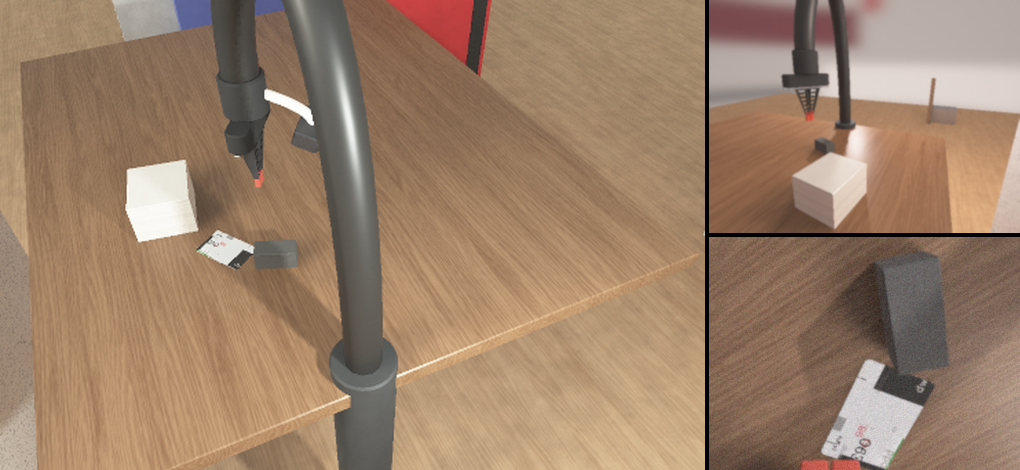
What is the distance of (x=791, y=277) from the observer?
198 millimetres

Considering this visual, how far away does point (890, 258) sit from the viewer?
0.194m

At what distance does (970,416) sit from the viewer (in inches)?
9.99

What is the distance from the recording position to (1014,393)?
0.250 metres

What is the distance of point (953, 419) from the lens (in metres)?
0.253

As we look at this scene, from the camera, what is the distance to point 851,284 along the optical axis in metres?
0.204

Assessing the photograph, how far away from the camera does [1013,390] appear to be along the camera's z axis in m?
0.249
